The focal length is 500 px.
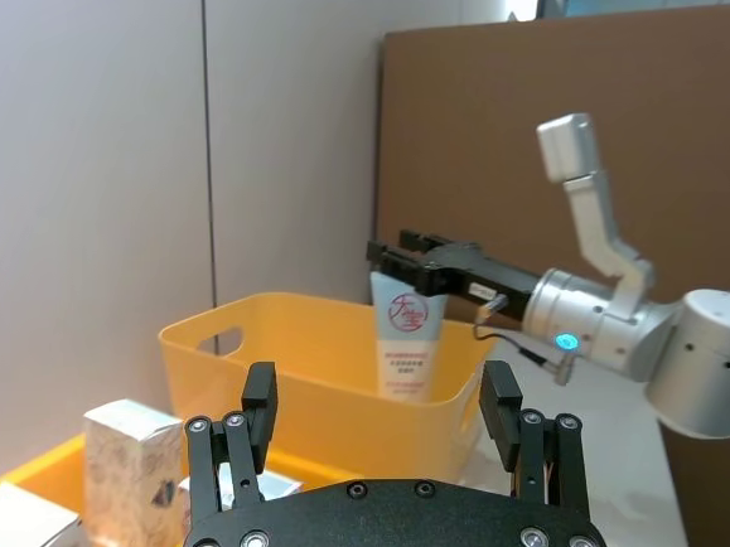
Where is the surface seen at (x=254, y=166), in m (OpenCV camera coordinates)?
(-0.140, -0.134, 0.628)

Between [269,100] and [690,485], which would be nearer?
[269,100]

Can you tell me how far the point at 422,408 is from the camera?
35.9 cm

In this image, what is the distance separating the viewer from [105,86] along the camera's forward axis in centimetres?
43.0

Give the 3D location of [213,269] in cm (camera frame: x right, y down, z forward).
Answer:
(-18.0, -0.5, 58.9)

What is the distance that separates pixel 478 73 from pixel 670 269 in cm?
43.3

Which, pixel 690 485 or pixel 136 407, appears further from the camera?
pixel 690 485

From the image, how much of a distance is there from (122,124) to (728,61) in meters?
0.759

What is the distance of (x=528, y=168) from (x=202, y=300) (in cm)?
55.9

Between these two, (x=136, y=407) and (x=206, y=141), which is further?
(x=206, y=141)

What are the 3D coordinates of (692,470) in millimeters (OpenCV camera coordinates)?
(531, 319, 789)

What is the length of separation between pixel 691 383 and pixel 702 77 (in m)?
0.572

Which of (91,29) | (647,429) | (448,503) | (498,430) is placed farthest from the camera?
(647,429)

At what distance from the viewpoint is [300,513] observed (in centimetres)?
12.5

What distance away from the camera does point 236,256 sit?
2.038 feet

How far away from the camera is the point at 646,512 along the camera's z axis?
1.449ft

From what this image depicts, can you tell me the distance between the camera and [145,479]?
32.7cm

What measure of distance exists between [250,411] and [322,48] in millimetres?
677

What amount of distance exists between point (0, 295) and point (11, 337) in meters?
0.035

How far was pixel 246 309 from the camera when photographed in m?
0.598

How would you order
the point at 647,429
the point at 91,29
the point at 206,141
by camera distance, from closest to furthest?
1. the point at 91,29
2. the point at 206,141
3. the point at 647,429

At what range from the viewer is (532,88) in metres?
0.789

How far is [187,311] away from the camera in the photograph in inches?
21.89
